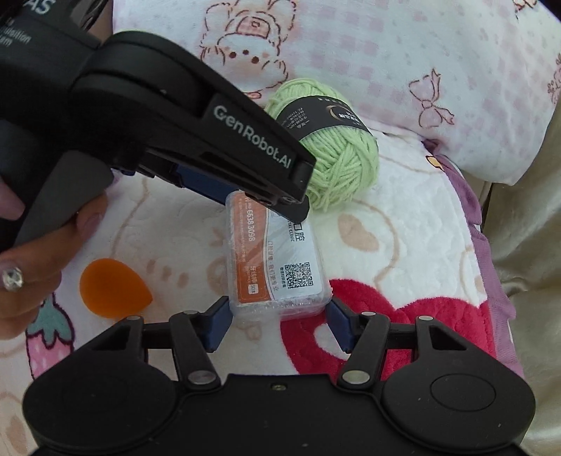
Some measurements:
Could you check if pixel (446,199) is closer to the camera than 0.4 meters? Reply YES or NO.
YES
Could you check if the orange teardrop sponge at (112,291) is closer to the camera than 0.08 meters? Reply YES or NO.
NO
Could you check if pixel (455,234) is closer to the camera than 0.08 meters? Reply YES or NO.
NO
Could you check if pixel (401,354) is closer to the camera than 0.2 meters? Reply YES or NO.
YES
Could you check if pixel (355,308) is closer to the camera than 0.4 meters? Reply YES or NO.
YES
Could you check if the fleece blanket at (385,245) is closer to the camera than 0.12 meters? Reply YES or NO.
NO
